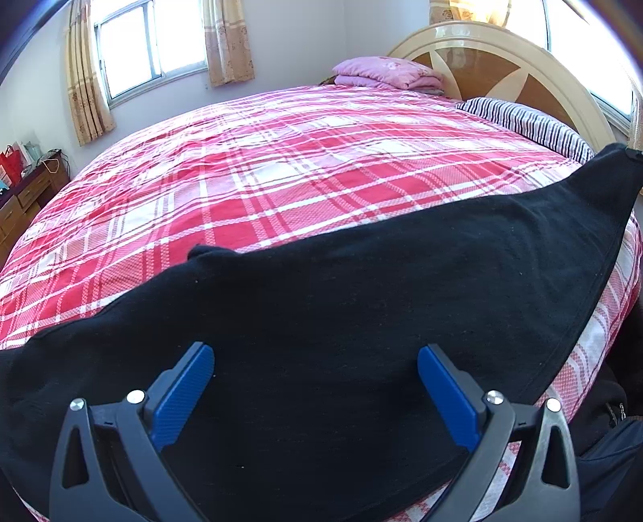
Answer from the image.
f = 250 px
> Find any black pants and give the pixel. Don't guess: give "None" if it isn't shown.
(321,321)
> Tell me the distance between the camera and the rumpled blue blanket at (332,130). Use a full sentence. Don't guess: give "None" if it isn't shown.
None
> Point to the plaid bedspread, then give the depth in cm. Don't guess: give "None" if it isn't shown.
(281,168), 26.0 cm
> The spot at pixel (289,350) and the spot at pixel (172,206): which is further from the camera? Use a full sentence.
Of the spot at pixel (289,350) and the spot at pixel (172,206), the more remote from the camera is the spot at pixel (172,206).
